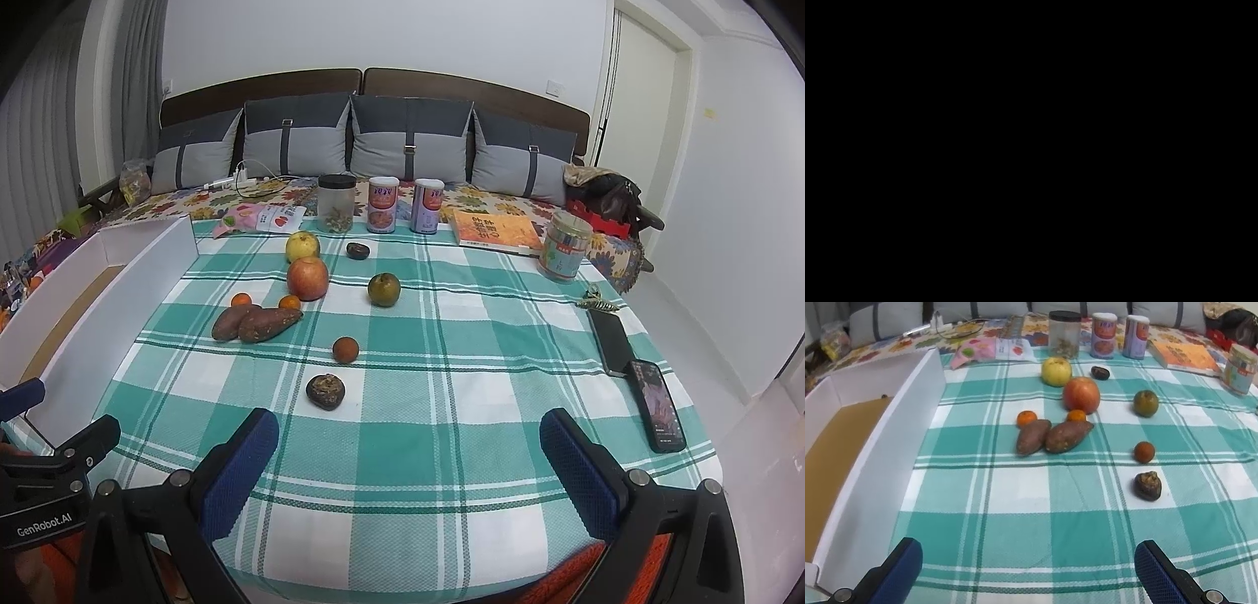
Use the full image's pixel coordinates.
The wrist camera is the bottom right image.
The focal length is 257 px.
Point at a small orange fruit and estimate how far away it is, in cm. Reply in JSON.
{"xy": [1144, 452], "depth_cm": 34.3}
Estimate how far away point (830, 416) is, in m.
0.491
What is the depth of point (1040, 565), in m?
0.259
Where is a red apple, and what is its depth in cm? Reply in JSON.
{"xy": [1081, 394], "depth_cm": 41.1}
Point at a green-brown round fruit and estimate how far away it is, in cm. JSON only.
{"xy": [1145, 403], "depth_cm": 40.9}
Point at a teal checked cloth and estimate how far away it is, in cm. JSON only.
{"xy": [1030, 525], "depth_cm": 29.5}
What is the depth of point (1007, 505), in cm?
31.6
